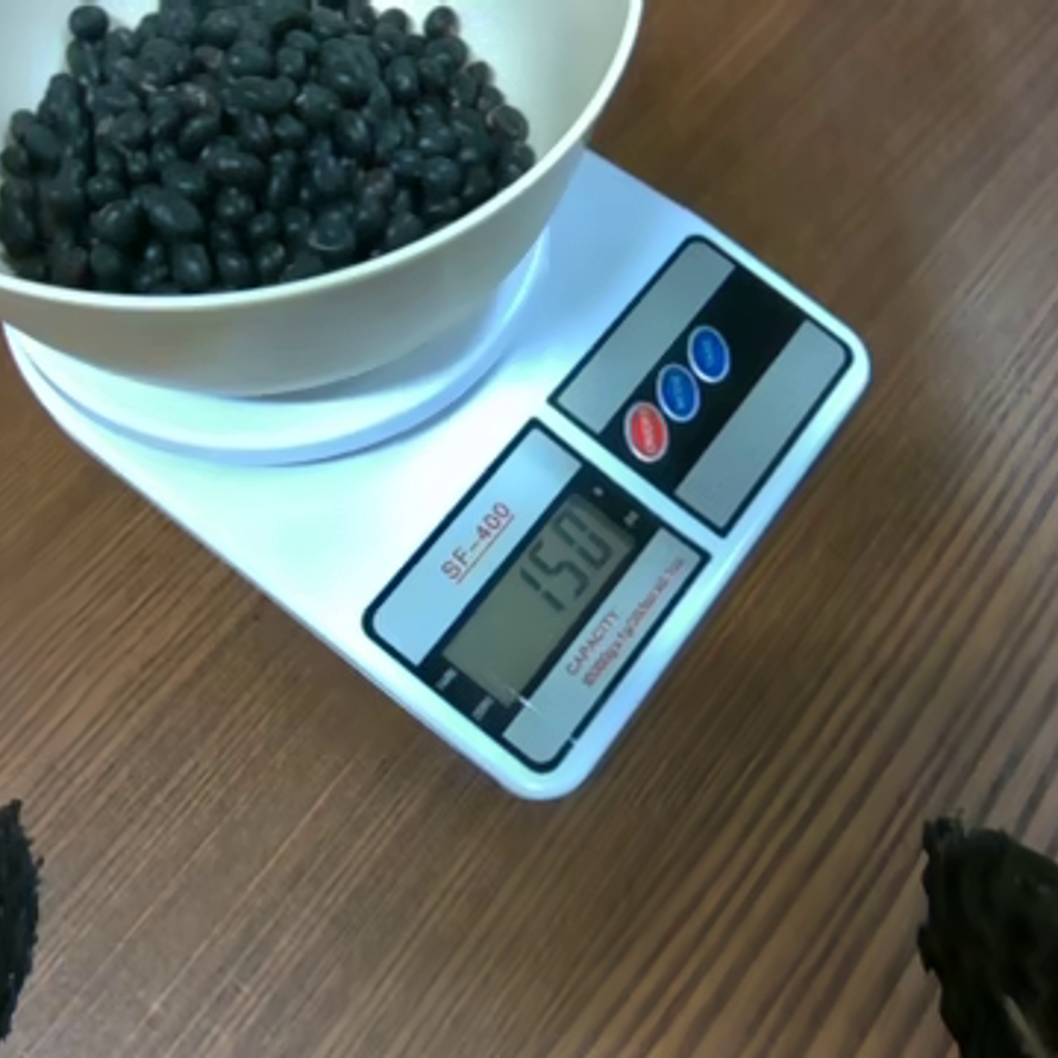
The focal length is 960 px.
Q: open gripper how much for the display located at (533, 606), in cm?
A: 2.0 cm
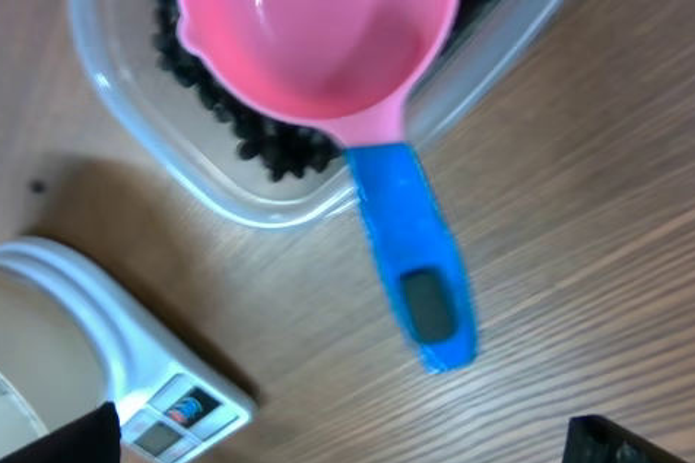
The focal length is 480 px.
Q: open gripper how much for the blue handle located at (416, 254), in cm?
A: 2.4 cm
